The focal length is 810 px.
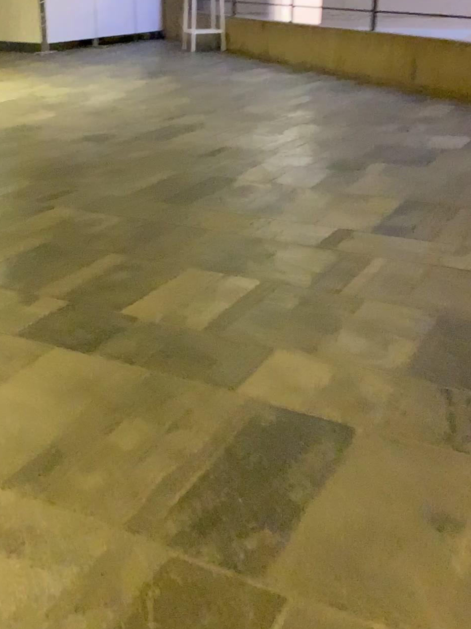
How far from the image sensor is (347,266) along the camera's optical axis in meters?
3.03

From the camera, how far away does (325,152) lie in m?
4.80

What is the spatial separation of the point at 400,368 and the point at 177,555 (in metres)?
0.97

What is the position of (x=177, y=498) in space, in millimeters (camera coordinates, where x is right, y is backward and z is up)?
(-123, -1717, -383)

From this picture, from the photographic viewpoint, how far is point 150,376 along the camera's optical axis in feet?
7.25

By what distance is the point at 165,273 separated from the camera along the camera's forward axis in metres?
2.93

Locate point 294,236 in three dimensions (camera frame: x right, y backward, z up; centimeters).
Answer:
(25, -336, 33)

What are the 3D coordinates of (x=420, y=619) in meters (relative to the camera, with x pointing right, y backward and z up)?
(0.31, -1.43, -0.51)

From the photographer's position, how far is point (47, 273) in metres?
2.91

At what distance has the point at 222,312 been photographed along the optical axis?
2614 mm

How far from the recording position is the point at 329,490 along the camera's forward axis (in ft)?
5.77

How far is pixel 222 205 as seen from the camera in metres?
3.77

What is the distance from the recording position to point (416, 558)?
1.57m

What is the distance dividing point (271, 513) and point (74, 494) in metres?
0.41

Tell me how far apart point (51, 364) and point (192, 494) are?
716 millimetres

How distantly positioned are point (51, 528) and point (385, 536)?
2.15 feet
